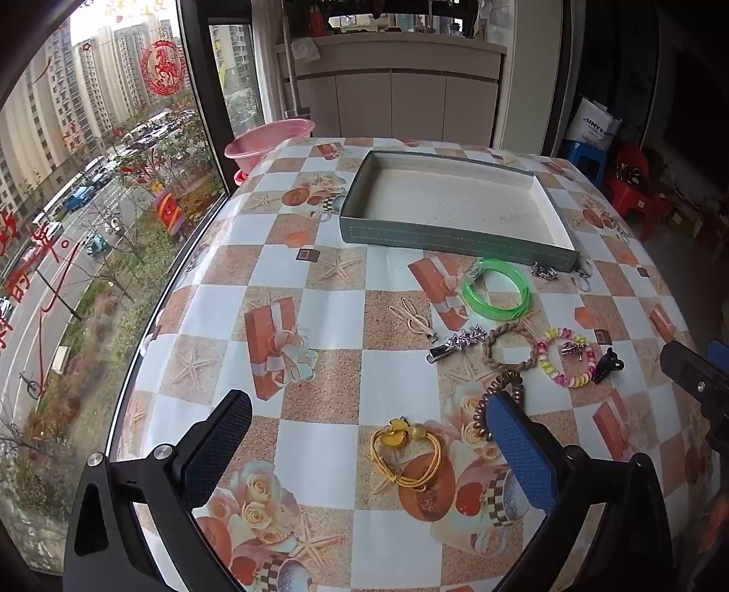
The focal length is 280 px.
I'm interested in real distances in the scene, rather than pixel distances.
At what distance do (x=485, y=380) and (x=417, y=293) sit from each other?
10.8cm

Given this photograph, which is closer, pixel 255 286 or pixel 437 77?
pixel 255 286

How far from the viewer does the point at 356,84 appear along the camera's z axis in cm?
111.8

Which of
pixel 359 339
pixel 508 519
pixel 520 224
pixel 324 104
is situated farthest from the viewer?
pixel 324 104

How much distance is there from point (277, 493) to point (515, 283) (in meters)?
0.30

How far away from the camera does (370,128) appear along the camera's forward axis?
1341 mm

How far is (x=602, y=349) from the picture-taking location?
22.3 cm

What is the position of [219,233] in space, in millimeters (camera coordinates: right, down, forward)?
(-206, -108, 343)

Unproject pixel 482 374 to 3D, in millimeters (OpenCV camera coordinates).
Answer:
(98, 53, 222)

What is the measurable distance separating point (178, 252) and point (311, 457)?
1.03m

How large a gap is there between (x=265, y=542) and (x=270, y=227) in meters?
0.34

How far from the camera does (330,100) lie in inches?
47.03

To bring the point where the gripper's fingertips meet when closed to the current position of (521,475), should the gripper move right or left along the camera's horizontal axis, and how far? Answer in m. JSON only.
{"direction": "right", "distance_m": 0.050}

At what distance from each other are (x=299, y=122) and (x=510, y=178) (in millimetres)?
1031

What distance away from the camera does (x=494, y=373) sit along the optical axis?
22.1cm

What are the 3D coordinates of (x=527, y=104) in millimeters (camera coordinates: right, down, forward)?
(818, -1061, 972)

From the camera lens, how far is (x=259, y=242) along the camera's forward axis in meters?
0.32

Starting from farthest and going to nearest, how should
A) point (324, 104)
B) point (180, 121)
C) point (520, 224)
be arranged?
point (324, 104) > point (180, 121) > point (520, 224)

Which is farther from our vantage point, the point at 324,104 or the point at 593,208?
the point at 324,104

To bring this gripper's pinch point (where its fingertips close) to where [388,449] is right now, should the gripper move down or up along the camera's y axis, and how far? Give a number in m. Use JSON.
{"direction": "down", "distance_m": 0.068}

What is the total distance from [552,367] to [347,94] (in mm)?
1559

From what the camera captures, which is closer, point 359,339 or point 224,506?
point 224,506

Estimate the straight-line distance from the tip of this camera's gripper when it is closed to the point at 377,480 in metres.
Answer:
0.10

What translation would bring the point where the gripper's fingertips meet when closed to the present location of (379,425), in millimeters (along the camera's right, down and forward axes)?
(9, 52, 72)

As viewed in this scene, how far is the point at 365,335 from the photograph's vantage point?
0.25 m

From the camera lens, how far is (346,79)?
3.582 ft

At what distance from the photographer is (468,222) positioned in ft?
1.11
